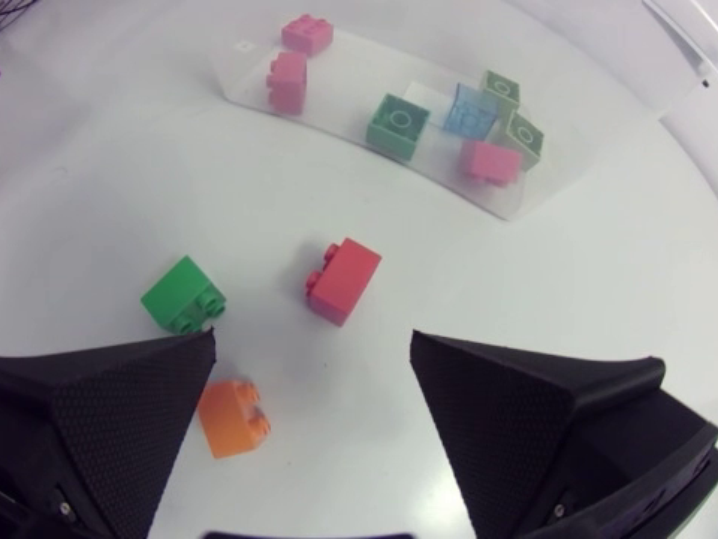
### What distance separates the orange brick @ column 232, row 416 from the camera? Use cm. Answer in a sentence.
The camera sees the orange brick @ column 232, row 416 at a depth of 12.2 cm.

### What is the Euclidean distance between the container @ column 361, row 68 and the red brick @ column 343, row 280? Use cm. Reply in plain English.
Straight-line distance, the container @ column 361, row 68 to the red brick @ column 343, row 280: 10.4 cm.

### Tell me: the spot at pixel column 572, row 249 or the container @ column 361, row 68, which is nearer the camera? Answer in a sentence.
Of the spot at pixel column 572, row 249 and the container @ column 361, row 68, nearest the camera position is the container @ column 361, row 68.

